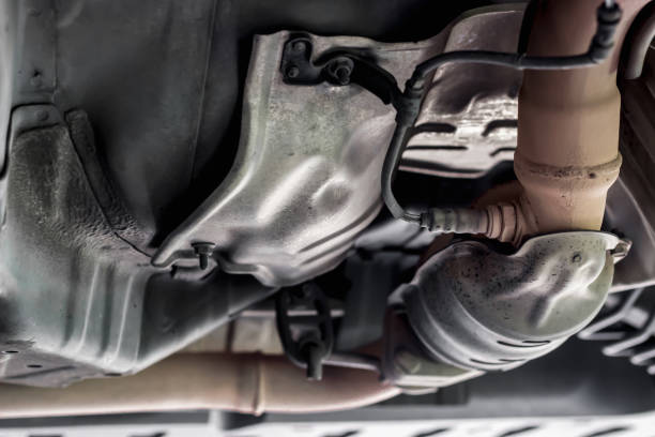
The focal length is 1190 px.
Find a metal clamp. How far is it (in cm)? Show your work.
Location: (336, 69)
Endpoints: (283, 55), (397, 85)
Apparent size = sqrt((397 - 283)^2 + (85 - 55)^2) = 118 px
Actual size ≈ 10.6 cm
Distance from the camera = focal length * actual size / apparent size = 1190 * 10.6 / 118 = 106.9 cm
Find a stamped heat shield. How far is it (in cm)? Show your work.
Location: (310, 157)
Endpoints: (182, 264), (503, 6)
Apparent size = sqrt((503 - 182)^2 + (264 - 6)^2) = 412 px
Actual size ≈ 39.3 cm
Distance from the camera = focal length * actual size / apparent size = 1190 * 39.3 / 412 = 113.5 cm
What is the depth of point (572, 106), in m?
1.000
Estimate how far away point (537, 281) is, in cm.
111.8
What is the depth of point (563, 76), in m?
0.992
